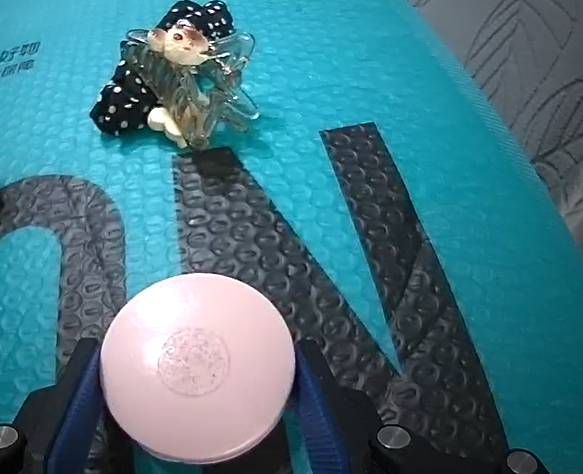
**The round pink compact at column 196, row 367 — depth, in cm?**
roughly 10.5 centimeters

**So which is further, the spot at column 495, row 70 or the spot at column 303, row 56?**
the spot at column 495, row 70

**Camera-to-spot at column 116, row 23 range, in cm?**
roughly 23.4 centimeters

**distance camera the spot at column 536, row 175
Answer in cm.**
roughly 16.8 centimeters

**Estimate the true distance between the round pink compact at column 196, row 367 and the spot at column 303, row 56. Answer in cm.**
roughly 16.3 centimeters

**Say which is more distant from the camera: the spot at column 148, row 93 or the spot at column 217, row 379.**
the spot at column 148, row 93

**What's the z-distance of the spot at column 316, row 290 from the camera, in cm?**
roughly 14.2 centimeters

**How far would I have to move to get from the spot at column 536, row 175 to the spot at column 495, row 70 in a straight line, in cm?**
roughly 13.1 centimeters

